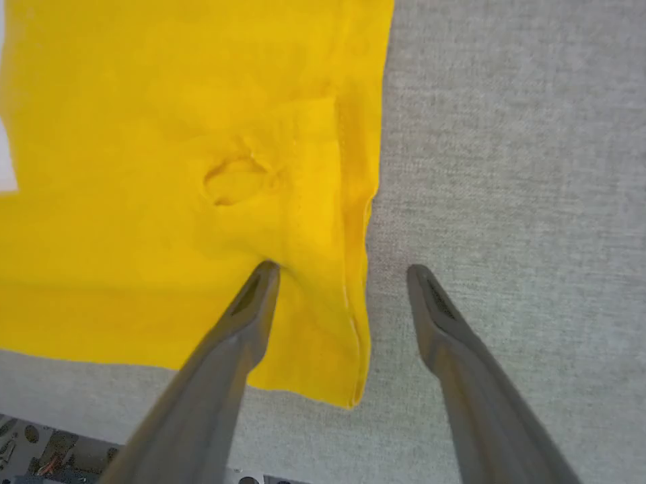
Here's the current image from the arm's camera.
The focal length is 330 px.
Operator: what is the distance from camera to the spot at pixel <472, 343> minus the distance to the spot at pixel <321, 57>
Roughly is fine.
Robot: About -0.02 m.
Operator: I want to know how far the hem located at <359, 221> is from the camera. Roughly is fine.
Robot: Close to 0.10 m.
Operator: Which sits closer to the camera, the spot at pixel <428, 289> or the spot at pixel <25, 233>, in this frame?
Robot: The spot at pixel <428, 289> is in front.
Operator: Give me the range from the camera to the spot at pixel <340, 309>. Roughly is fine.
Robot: 0.10 m.
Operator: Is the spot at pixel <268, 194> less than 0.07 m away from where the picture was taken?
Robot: No.
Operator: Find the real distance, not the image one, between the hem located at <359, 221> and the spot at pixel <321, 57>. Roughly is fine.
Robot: It comes to 0.05 m.
